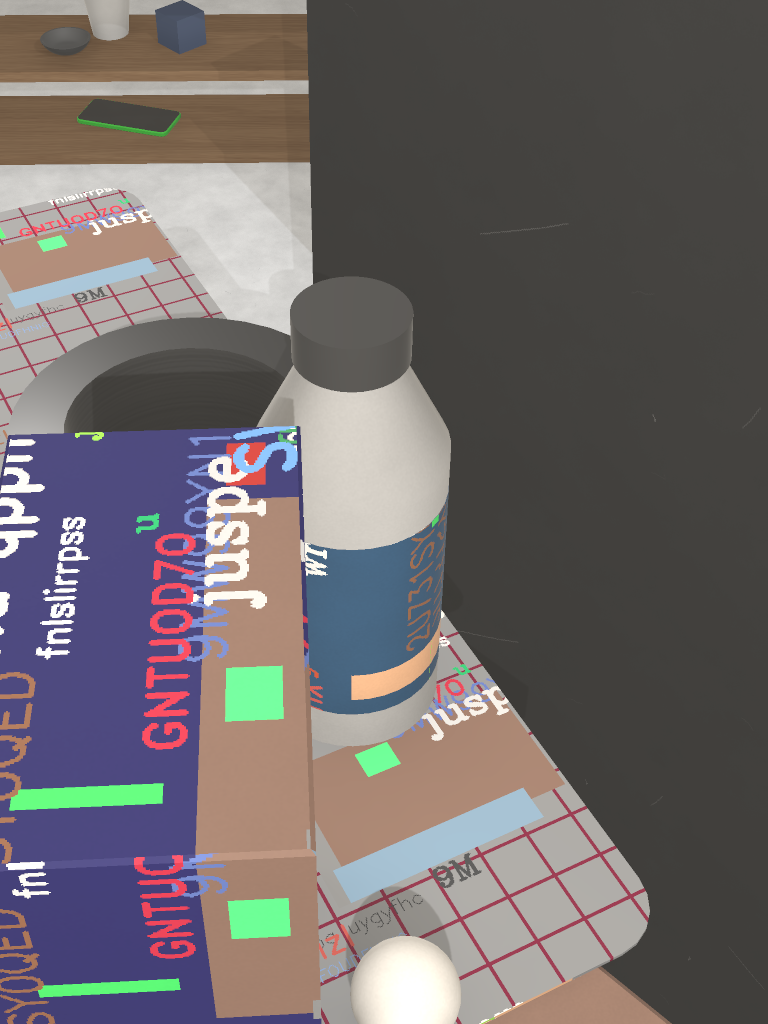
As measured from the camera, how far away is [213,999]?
0.799 ft

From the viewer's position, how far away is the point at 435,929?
0.384 metres

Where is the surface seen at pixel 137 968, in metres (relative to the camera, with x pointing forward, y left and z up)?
(0.235, 0.040, -0.074)

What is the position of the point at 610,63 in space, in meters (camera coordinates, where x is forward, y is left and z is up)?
(0.665, -0.104, 0.206)

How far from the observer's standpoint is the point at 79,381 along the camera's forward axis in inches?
18.61

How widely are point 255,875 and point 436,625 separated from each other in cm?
20.1

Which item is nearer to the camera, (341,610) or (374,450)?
(374,450)

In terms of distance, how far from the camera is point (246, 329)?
0.495m

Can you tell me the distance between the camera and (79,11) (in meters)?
2.692

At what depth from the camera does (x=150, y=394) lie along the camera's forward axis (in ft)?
1.625

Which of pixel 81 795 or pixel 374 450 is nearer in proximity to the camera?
pixel 81 795

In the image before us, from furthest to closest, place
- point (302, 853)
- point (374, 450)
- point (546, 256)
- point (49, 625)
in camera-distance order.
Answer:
point (546, 256), point (374, 450), point (49, 625), point (302, 853)

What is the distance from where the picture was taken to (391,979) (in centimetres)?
34.4

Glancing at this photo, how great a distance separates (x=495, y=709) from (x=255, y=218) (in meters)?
1.835

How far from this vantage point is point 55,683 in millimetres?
238

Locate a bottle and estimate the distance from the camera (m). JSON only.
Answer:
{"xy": [366, 508], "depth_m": 0.361}

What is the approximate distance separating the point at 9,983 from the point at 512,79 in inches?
22.49

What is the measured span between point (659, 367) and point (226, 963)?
550 mm
